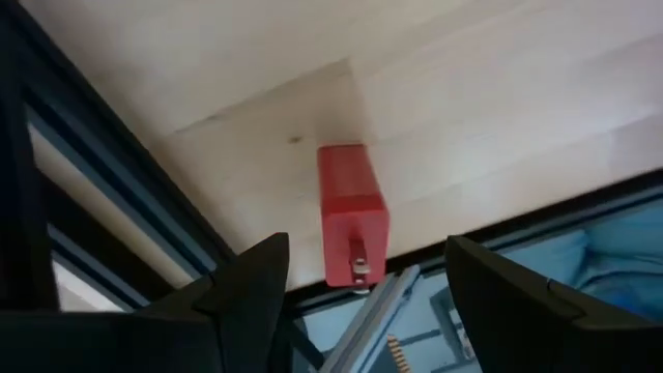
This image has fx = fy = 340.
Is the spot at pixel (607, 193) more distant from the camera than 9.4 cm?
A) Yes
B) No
A) Yes
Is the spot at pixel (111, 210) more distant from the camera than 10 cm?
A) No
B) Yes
B) Yes
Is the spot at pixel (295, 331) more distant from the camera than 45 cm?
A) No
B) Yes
A) No
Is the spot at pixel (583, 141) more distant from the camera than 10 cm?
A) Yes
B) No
A) Yes
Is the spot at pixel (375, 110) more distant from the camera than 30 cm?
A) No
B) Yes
A) No
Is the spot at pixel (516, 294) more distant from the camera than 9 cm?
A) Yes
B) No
B) No
